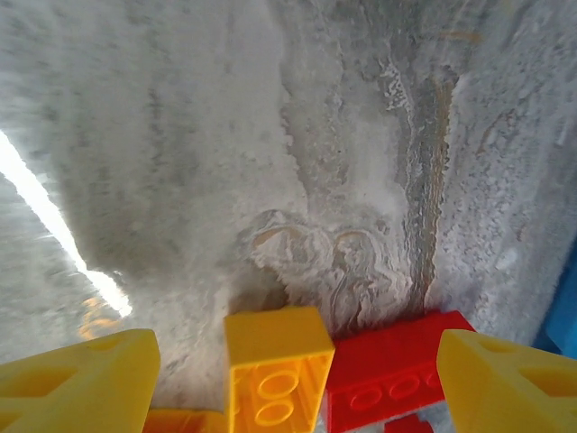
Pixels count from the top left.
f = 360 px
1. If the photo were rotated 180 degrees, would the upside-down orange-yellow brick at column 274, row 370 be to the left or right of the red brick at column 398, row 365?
Right
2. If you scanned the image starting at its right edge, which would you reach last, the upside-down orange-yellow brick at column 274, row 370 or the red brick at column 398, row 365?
The upside-down orange-yellow brick
